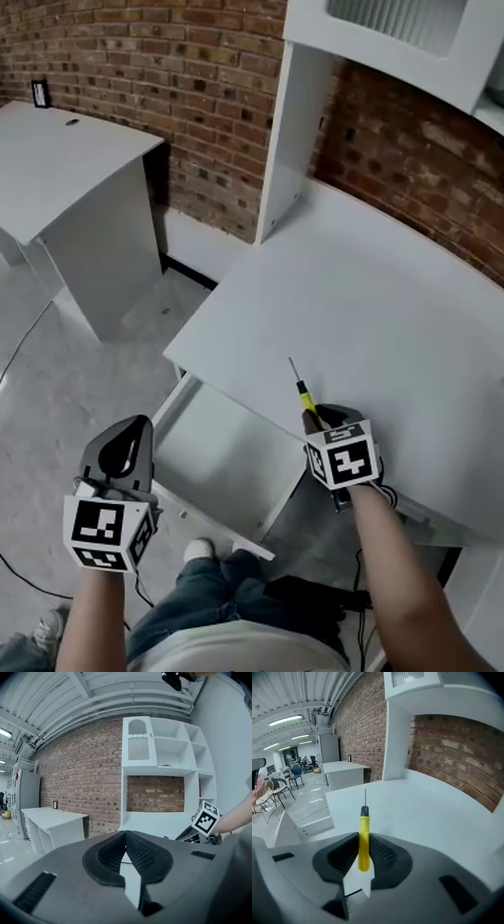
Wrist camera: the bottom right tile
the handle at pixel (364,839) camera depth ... 0.101 m.
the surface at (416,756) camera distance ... 0.545 m.
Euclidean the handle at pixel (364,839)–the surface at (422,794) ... 0.410 m.
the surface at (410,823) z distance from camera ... 0.227 m.
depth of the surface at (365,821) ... 0.111 m.
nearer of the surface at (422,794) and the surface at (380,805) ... The surface at (380,805).
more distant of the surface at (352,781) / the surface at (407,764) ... The surface at (352,781).
